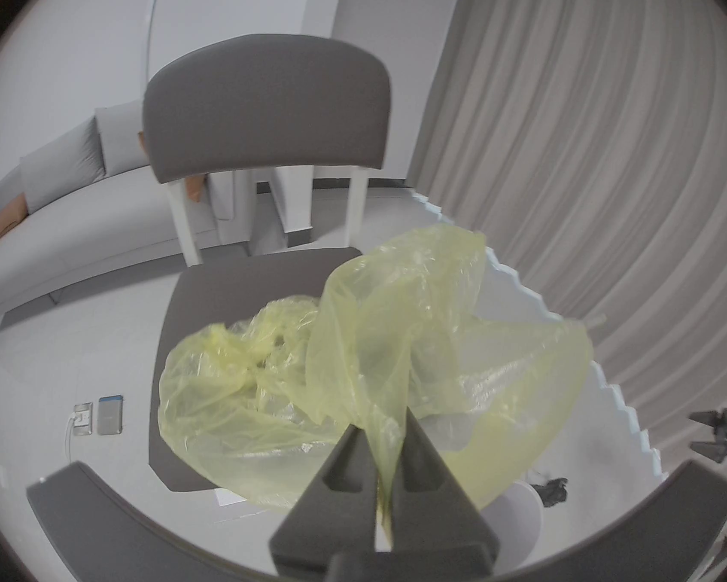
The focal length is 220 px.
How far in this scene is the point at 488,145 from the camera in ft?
3.781

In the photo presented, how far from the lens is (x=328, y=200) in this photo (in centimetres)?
159.1

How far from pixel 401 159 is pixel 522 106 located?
1.109 metres

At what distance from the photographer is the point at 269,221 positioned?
1281 millimetres

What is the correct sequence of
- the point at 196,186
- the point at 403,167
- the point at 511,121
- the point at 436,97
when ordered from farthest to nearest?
1. the point at 403,167
2. the point at 436,97
3. the point at 511,121
4. the point at 196,186

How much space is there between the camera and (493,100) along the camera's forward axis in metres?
1.009

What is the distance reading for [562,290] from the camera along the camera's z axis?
0.999m

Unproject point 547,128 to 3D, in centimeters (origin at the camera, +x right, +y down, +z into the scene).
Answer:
(102.2, -91.8, 81.8)

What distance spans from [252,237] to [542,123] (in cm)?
176.8

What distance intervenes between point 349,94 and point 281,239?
1000mm

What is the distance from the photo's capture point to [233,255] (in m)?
1.025

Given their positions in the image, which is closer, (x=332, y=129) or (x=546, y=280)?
(x=332, y=129)

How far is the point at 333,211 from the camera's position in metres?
1.486

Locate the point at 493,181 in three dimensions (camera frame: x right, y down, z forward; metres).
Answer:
(0.872, -0.738, 1.263)

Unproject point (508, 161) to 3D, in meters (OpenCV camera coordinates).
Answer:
(0.906, -0.817, 1.107)

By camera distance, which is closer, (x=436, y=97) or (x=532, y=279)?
(x=532, y=279)

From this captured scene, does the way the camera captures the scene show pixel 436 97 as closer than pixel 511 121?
No

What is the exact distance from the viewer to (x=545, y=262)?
1.058 meters

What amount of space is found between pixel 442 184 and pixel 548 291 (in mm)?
1125

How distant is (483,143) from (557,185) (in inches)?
23.12

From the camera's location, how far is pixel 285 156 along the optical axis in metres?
0.310

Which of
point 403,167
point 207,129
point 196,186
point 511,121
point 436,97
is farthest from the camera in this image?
point 403,167

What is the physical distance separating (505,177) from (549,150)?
32.7 cm
